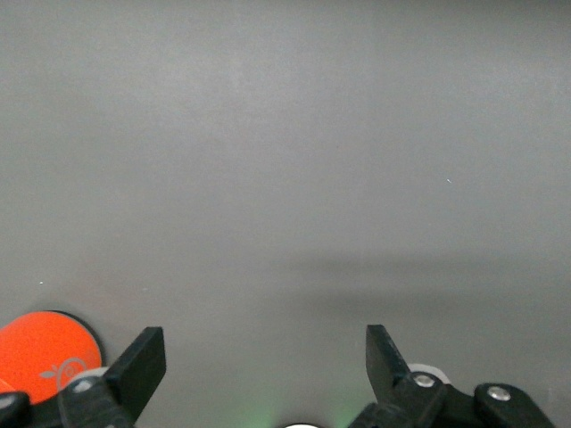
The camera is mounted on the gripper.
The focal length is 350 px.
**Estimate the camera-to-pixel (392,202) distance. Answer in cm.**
57.2 cm.

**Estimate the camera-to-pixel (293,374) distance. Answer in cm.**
63.2 cm.

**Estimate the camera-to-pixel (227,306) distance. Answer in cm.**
61.1 cm.

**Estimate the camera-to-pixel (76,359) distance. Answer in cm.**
56.9 cm.

